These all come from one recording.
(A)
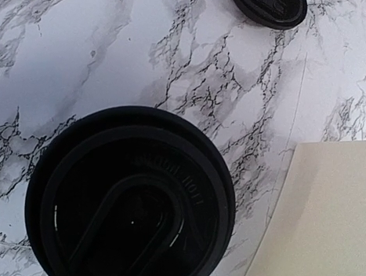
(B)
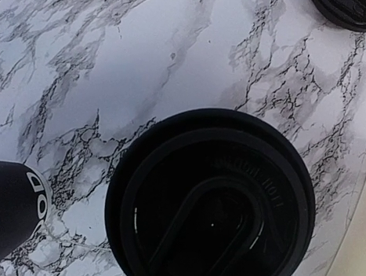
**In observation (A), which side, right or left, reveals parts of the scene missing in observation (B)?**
Right

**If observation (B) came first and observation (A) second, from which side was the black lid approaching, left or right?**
Right

